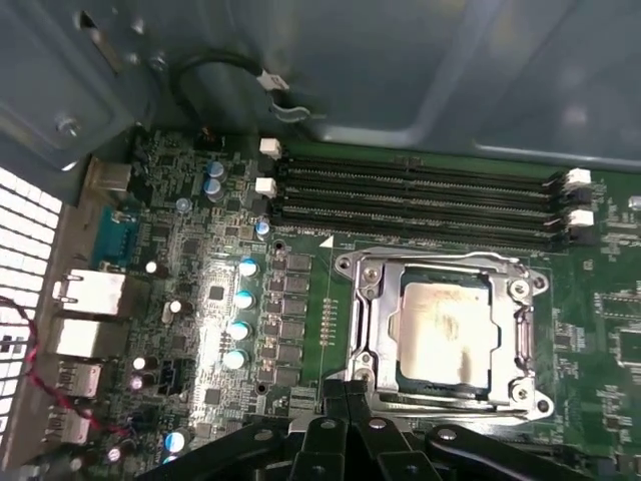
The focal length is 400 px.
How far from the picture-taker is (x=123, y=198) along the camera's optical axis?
0.182m

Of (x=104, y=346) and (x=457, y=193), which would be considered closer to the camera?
(x=104, y=346)

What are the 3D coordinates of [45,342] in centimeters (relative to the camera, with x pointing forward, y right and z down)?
(15.2, -10.6, 3.8)

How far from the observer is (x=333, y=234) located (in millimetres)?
194

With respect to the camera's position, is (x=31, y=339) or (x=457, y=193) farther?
(x=457, y=193)

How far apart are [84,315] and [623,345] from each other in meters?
0.239

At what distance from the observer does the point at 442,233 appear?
0.194m

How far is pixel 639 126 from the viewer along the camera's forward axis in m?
0.170

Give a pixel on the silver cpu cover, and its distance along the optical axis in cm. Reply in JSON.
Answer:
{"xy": [366, 302], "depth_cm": 18.2}

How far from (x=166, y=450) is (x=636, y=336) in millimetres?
221

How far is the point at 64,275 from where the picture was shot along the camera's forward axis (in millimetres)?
158

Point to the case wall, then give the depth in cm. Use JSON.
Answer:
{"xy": [401, 70], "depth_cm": 15.4}

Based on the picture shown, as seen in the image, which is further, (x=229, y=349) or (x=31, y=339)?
(x=229, y=349)

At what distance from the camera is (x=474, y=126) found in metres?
0.183

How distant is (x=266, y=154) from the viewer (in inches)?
7.37

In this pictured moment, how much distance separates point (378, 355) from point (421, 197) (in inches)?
3.11

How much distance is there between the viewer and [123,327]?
0.577ft

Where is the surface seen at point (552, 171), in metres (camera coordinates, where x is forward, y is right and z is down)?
(0.202, 0.120, -0.037)

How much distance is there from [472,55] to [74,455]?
218 mm
